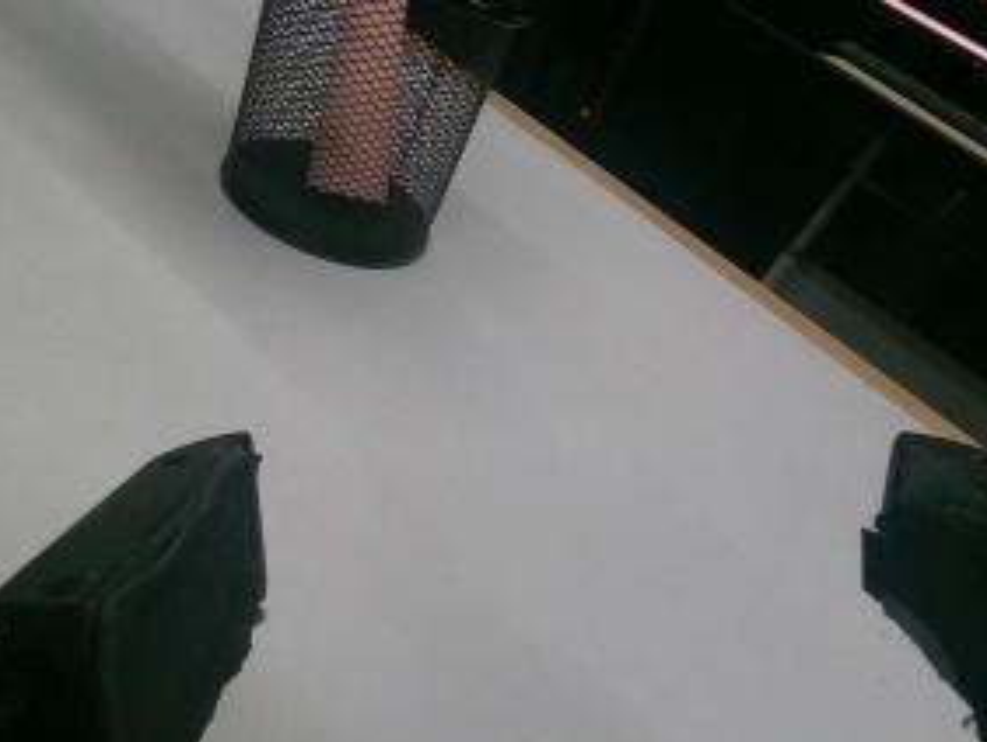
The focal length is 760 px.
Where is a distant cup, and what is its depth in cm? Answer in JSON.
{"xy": [295, 180], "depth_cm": 26.0}
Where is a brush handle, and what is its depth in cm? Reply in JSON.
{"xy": [365, 92], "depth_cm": 24.2}
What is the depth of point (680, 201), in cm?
175.3
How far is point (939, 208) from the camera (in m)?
1.529
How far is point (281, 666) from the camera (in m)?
0.153
